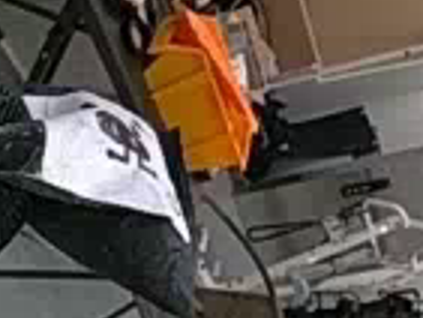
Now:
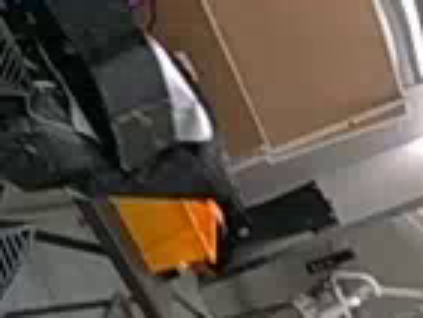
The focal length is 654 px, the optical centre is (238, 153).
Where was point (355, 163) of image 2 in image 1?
[405, 94]
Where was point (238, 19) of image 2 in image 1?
out of view
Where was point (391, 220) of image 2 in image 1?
out of view
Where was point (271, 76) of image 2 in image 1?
out of view
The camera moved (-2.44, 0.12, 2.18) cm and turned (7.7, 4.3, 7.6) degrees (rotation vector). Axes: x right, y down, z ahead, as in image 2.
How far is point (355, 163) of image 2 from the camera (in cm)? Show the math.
In image 1: (405, 94)
Lens distortion: small
Without the rotation = (405, 94) rotated by (-7.7, -4.3, -7.6) degrees = (350, 164)
Shift in x = 350 − 355 = -5 px, too small to triangulate
Estimated depth ≈ 573.1 cm
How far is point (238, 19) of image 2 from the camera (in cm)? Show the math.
In image 1: out of view, so can't triangulate
Estimated depth ≈ 355.9 cm
